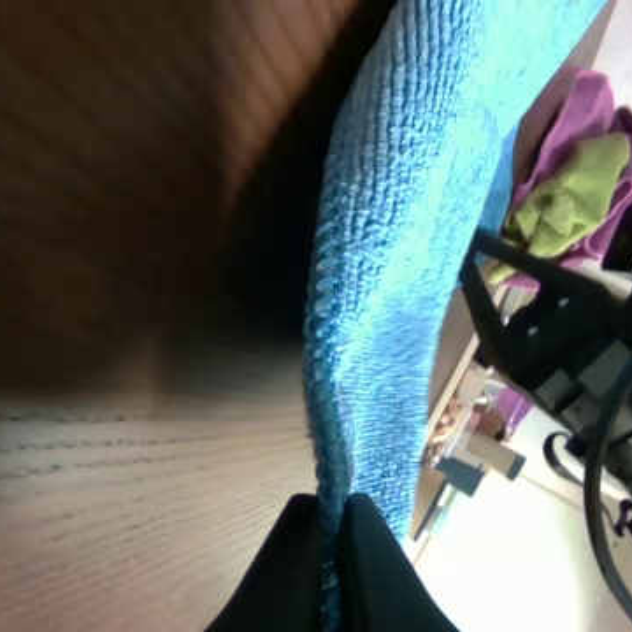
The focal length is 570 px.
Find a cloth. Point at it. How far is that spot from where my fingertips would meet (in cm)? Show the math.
Where the fingertips would meet: pixel (315, 519), depth ≈ 9.5 cm
Cloth: pixel (559, 213), depth ≈ 49.2 cm
Forward = object depth - fingertip depth = 49.2 - 9.5 = 39.7 cm
Right of the fingertips ≈ 20.7 cm
Down from the fingertips ≈ -12.4 cm
Distance = √(forward² + right² + down²) = √(39.7² + 20.7² + (-12.4)²) = 46.5 cm
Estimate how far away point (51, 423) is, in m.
0.085
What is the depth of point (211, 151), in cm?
8.8
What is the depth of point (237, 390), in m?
0.146
